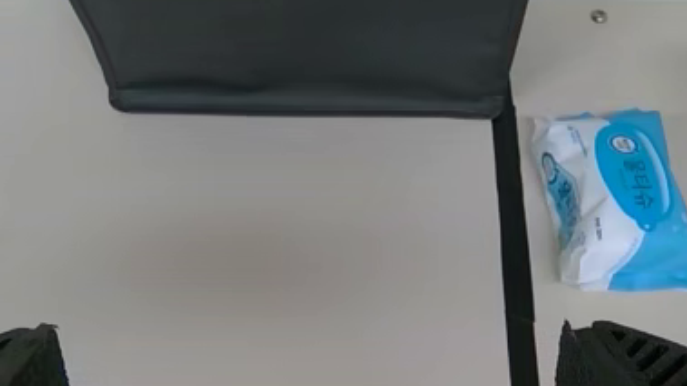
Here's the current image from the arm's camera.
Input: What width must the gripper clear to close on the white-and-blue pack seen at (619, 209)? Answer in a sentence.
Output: The width across the white-and-blue pack seen at (619, 209) works out to 0.081 m.
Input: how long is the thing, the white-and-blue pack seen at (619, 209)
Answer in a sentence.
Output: The true length of the white-and-blue pack seen at (619, 209), not its pixel size, is 0.119 m.
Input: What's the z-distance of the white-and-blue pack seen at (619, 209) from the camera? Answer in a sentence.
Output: In camera coordinates, the white-and-blue pack seen at (619, 209) has a depth of 0.442 m.
